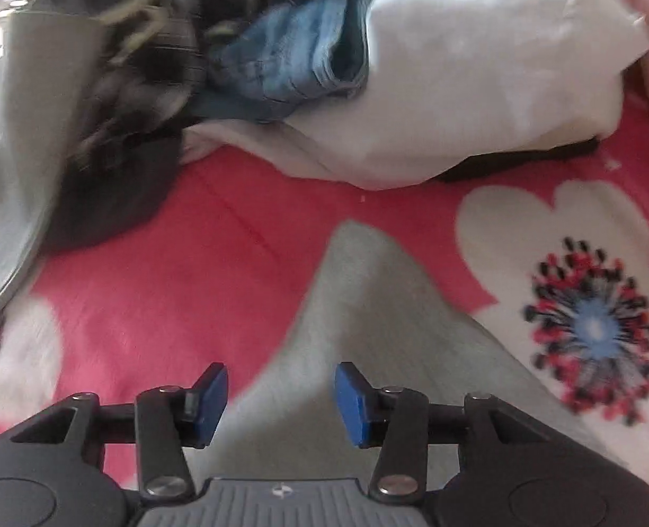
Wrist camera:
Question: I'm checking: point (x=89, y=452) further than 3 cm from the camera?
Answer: yes

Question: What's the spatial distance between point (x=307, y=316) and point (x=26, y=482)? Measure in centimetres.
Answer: 19.4 cm

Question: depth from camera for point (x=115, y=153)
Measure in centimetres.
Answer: 26.5 cm

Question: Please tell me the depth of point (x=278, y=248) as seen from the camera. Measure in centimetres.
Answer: 25.6 cm

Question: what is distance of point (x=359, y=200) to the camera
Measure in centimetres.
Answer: 27.1 cm

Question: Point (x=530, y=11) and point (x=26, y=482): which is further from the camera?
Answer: point (x=530, y=11)

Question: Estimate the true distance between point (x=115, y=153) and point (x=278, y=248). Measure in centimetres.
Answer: 14.9 cm

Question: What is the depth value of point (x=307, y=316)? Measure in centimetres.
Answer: 23.3 cm

